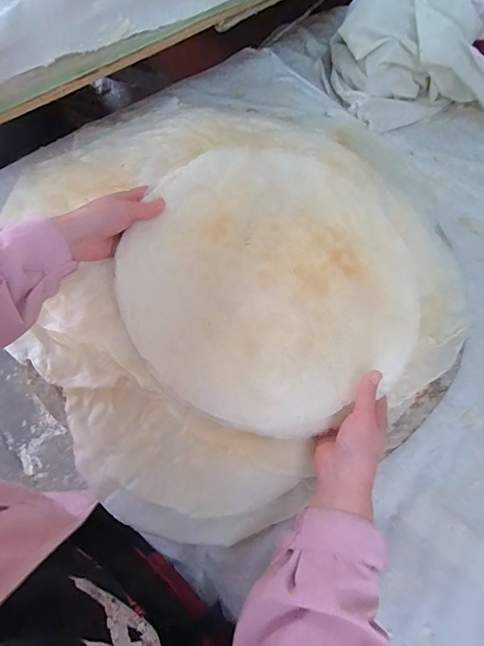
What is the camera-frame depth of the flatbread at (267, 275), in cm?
46.9
